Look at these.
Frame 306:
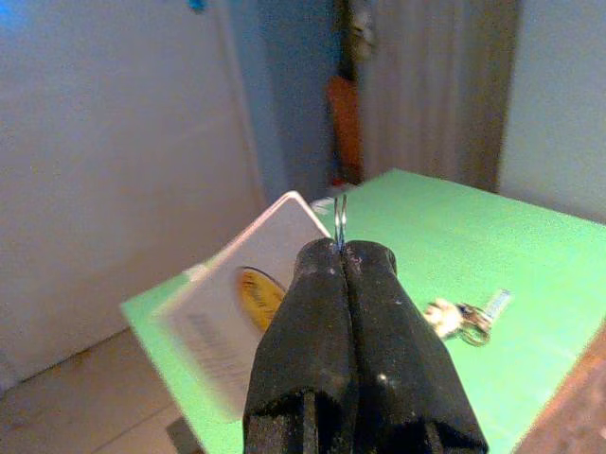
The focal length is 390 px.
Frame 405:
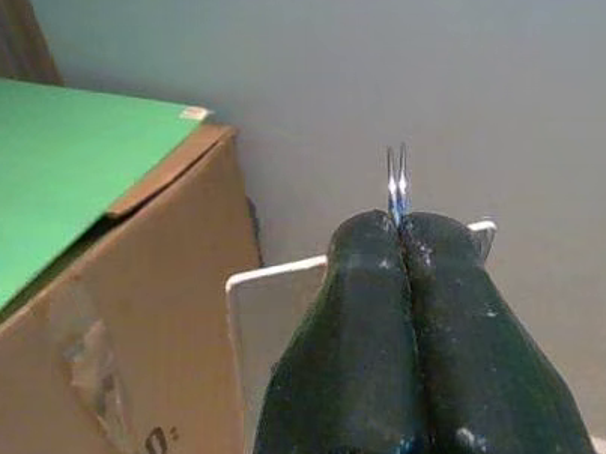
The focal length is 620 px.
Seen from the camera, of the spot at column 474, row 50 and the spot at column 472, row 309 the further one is the spot at column 474, row 50.
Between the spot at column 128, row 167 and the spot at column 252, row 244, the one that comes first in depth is the spot at column 128, row 167.
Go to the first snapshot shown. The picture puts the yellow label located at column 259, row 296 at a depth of 6 inches.
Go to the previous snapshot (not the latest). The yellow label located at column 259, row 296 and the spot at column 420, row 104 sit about 35 inches from each other.
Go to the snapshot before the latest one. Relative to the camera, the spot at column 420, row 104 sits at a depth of 36 inches.
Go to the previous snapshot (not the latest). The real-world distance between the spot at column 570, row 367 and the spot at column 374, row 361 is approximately 17 inches.
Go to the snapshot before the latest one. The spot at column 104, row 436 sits 34 inches from the camera.
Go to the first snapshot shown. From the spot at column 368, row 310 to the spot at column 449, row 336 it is 16 inches.
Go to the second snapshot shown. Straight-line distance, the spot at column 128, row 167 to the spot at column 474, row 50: 12 inches.
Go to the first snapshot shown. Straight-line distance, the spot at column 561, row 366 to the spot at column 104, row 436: 37 inches.
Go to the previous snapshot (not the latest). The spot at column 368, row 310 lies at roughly 3 inches from the camera.
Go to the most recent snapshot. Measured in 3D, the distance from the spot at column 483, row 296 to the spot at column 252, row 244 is 24 inches.
